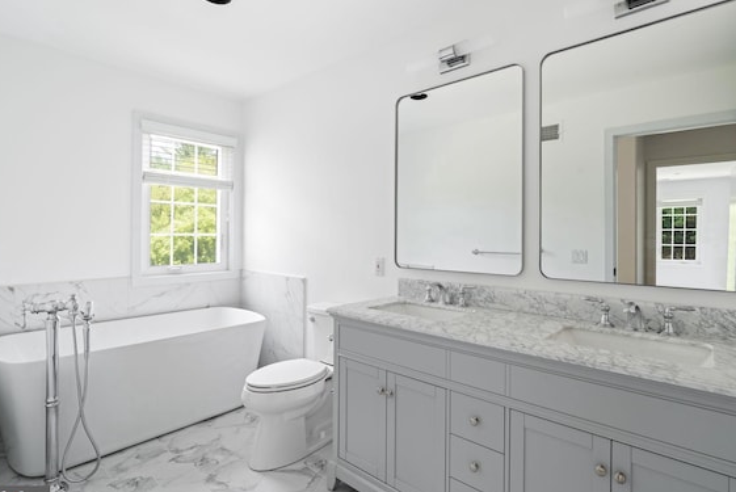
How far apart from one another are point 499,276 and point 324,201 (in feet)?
4.77

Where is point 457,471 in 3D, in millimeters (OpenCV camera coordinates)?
(343, 862, 1553)

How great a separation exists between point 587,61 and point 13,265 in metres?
3.55

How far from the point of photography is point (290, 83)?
130 inches

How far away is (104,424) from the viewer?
94.6 inches

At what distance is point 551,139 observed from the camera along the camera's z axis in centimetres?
186

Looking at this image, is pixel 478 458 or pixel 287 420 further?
pixel 287 420

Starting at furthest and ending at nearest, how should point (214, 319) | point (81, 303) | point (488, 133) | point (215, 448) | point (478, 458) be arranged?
point (214, 319) > point (81, 303) > point (215, 448) > point (488, 133) > point (478, 458)

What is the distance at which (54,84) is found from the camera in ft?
9.21

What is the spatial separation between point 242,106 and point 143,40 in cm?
123

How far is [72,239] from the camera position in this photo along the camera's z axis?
2929mm

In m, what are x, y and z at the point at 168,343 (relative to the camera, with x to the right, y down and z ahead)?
(-1.27, 0.62, 2.62)

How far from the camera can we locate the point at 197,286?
141 inches

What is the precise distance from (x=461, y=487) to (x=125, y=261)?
2888 millimetres

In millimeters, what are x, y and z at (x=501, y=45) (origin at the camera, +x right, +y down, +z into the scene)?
(684, -1024, 2003)

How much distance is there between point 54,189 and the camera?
2.84 meters

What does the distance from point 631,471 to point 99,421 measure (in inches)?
104

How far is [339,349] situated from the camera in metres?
2.03

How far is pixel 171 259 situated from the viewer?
3.51 metres

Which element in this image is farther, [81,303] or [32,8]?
[81,303]

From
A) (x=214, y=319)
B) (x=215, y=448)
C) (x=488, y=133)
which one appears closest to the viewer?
(x=488, y=133)

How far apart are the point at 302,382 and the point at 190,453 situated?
84 cm
